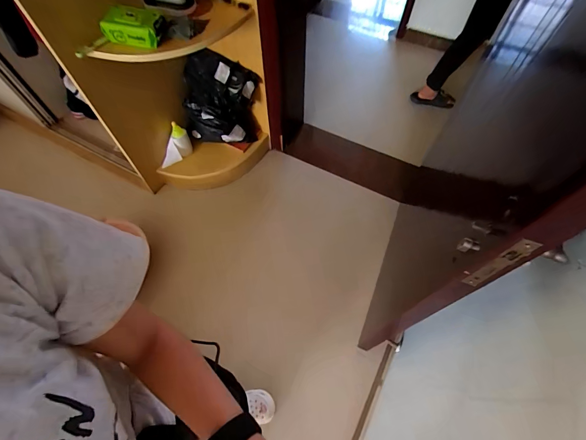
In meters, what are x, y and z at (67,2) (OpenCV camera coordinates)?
(-0.722, -0.697, 0.967)

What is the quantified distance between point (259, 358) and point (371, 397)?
130.7 cm

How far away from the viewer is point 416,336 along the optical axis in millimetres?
1075

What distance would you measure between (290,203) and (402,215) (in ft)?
2.790

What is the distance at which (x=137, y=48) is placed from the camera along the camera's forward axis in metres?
1.059

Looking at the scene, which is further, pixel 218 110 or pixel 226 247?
pixel 226 247

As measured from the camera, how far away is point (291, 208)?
2.189 meters

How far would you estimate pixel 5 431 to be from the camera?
165 millimetres

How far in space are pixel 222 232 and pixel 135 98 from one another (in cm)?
115.3

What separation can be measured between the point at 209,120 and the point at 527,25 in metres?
1.866

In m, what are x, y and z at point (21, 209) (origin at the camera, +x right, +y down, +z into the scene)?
(-0.173, -0.007, 0.192)

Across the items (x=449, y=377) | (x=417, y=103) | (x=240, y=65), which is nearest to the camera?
(x=449, y=377)

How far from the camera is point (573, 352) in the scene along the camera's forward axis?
1.386 feet

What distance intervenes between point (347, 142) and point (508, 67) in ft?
3.134

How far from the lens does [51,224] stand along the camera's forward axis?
0.209 m

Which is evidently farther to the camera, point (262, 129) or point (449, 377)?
point (262, 129)

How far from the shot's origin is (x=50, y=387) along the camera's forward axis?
0.203 meters

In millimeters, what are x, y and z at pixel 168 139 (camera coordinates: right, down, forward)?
(-634, -411, 1537)

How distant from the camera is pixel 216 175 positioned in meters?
1.619

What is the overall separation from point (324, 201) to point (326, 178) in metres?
0.205

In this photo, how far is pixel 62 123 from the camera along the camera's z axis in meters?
1.781

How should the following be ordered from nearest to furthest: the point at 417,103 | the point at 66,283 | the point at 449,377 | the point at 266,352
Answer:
the point at 66,283
the point at 449,377
the point at 417,103
the point at 266,352

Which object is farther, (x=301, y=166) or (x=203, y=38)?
(x=301, y=166)
